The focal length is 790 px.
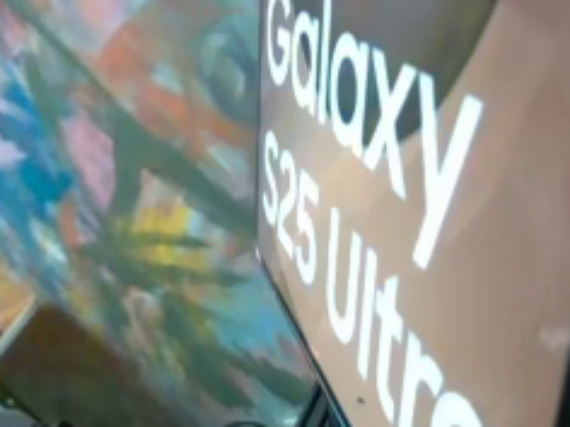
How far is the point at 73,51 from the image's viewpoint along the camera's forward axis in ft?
3.532

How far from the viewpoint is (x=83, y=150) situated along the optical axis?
1.232 metres

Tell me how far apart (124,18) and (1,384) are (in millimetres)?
1016

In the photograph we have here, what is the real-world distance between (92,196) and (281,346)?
1.346 feet

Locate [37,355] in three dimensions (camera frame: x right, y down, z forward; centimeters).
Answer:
(-57.3, 33.5, 186.2)

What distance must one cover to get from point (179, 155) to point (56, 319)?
0.785 meters

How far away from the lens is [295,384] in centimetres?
147.1

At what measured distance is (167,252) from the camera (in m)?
1.339

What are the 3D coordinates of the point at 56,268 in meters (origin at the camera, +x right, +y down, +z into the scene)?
(-0.446, 0.111, 1.580)

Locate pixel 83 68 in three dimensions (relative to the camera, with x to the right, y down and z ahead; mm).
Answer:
(-269, -194, 1091)

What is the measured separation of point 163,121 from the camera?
1093 millimetres

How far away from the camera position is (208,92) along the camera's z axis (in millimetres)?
1008

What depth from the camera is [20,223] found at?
150.5cm

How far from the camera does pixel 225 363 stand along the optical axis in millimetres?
1534

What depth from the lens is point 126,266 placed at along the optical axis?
1.437 meters
